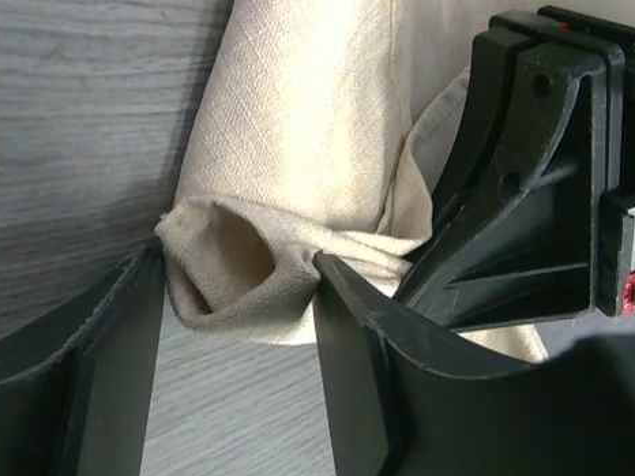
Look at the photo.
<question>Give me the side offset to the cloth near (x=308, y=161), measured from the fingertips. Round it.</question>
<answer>1 inch to the right.</answer>
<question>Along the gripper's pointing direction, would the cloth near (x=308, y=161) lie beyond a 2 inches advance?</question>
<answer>No.</answer>
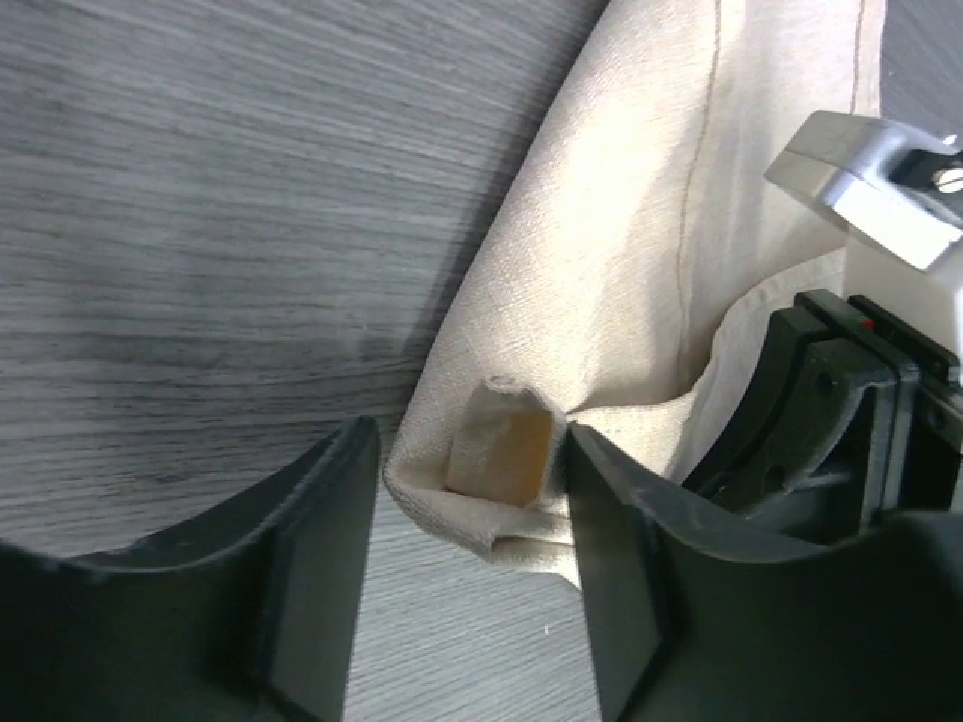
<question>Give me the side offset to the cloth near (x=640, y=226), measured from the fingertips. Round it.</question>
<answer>2 inches to the right.</answer>
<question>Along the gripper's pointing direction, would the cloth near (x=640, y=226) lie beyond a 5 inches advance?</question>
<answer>No.</answer>
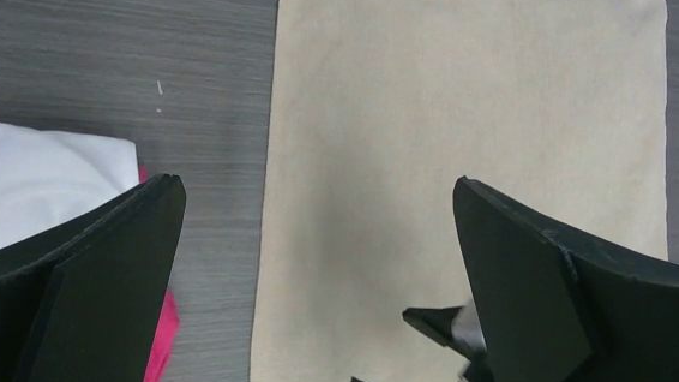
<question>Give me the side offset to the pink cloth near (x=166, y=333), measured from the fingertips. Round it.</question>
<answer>4 inches to the left.</answer>
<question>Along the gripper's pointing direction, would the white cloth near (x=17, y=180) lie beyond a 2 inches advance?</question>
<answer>Yes.</answer>
